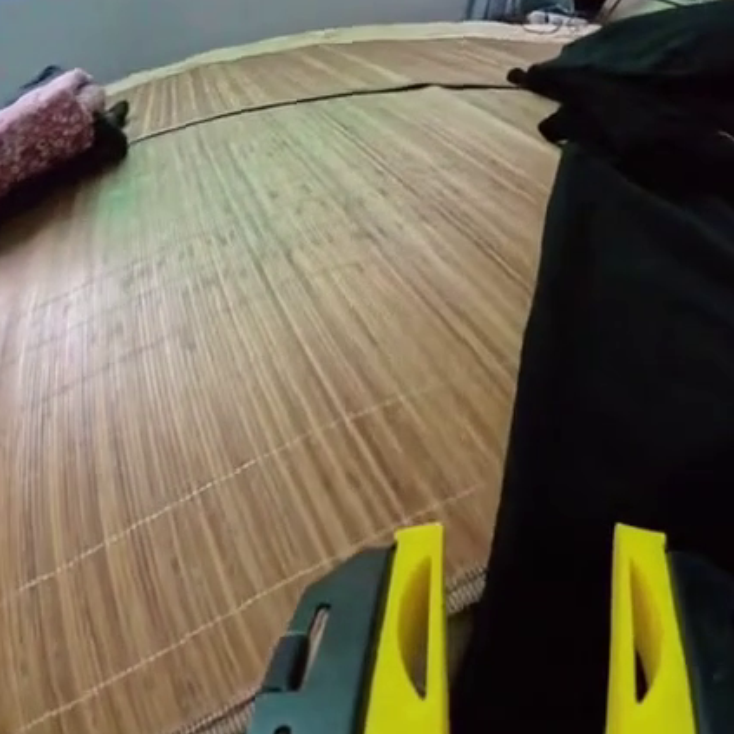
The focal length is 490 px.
* **point [120, 604] depth value:** 0.200 meters
* **point [490, 507] range from camera:** 0.211 meters
* **point [526, 429] observed depth:** 0.239 meters
* **farther of point [186, 517] and point [118, 375]:** point [118, 375]
* **point-to-point distance point [526, 429]–point [186, 517]:** 0.174 meters
* **measured depth of point [465, 254]:** 0.373 meters
* **point [635, 474] range from camera:** 0.221 meters
